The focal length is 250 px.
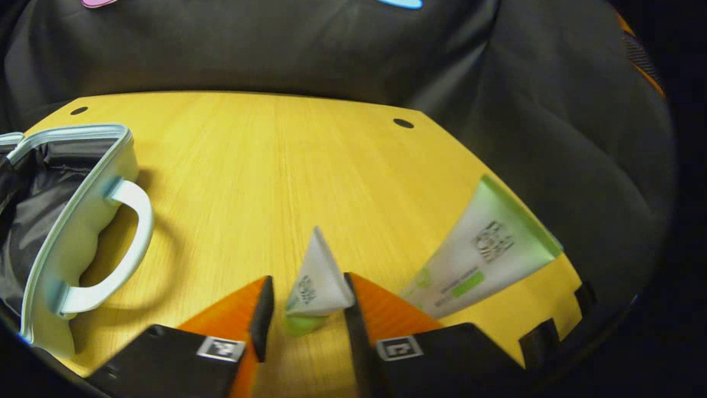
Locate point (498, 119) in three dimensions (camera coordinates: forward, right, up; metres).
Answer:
(0.604, 0.442, 0.248)

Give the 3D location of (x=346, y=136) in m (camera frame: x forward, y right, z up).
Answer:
(0.437, -0.011, 0.130)

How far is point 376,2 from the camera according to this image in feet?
1.361

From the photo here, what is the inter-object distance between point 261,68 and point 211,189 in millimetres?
421

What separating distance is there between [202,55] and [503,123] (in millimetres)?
837

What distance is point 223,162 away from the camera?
0.295 metres

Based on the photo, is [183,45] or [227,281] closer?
[227,281]

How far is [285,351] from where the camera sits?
0.143m

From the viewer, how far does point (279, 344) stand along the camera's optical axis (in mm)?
146

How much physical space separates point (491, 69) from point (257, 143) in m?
0.717

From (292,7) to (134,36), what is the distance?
413 millimetres

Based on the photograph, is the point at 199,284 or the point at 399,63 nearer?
the point at 199,284

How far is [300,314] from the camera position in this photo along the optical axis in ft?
0.420

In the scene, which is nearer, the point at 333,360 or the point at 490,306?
the point at 333,360

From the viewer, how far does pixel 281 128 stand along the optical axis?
407 mm

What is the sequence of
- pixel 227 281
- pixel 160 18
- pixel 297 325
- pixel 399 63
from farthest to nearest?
pixel 399 63, pixel 160 18, pixel 227 281, pixel 297 325

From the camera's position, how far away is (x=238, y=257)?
199 mm

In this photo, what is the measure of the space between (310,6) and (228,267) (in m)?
0.600

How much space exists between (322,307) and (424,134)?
52.3 centimetres

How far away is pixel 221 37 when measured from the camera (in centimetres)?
38.6

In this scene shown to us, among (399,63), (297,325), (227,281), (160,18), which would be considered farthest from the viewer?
(399,63)

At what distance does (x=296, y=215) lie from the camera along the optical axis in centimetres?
25.8

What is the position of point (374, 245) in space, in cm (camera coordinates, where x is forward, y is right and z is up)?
(25.5, 2.3, -5.6)
